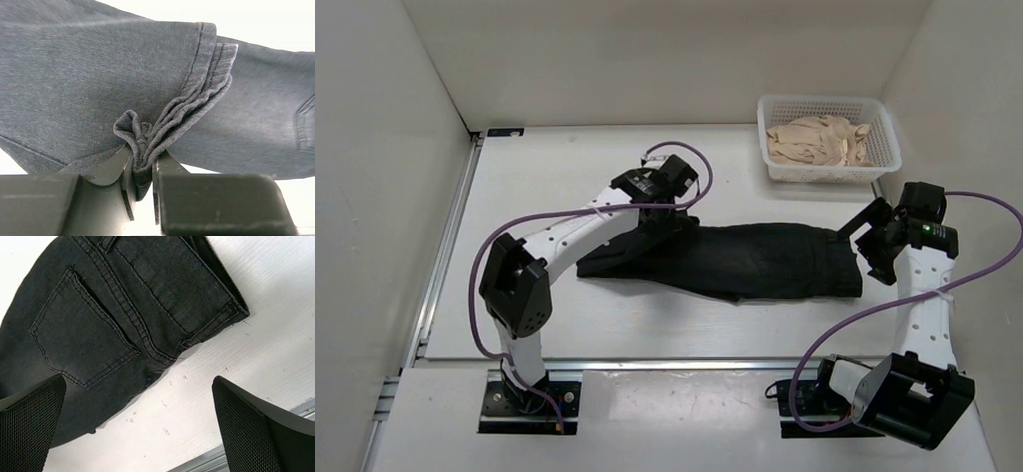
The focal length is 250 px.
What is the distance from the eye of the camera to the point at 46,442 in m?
0.122

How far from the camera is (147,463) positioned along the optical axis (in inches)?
15.63

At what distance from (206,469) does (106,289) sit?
0.951 ft

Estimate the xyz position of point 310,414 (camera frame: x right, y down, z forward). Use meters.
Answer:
(0.174, 0.069, 0.290)

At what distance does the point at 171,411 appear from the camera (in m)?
0.340

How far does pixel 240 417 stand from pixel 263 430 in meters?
0.020

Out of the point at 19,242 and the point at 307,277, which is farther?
the point at 19,242

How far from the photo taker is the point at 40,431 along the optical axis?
0.377 feet

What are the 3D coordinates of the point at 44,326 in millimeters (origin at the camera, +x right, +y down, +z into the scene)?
(-140, -34, 304)

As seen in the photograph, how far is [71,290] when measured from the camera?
0.268m

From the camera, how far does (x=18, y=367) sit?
0.353m

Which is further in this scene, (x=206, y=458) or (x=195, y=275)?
(x=206, y=458)

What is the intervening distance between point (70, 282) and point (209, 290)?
0.488 ft

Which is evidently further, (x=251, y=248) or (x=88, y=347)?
(x=88, y=347)

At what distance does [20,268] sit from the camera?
31.4 centimetres

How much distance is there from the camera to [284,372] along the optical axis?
27.7cm

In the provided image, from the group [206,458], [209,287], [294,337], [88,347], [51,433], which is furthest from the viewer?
[206,458]

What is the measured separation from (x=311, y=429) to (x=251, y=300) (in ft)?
0.670

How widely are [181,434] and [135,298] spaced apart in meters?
0.207

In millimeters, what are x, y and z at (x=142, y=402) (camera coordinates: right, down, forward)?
(-21, 68, 348)

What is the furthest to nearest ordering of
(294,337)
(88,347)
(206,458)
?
(206,458) > (88,347) > (294,337)

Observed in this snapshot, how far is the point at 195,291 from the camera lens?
0.721 feet

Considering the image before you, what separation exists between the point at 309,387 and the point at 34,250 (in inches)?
14.09
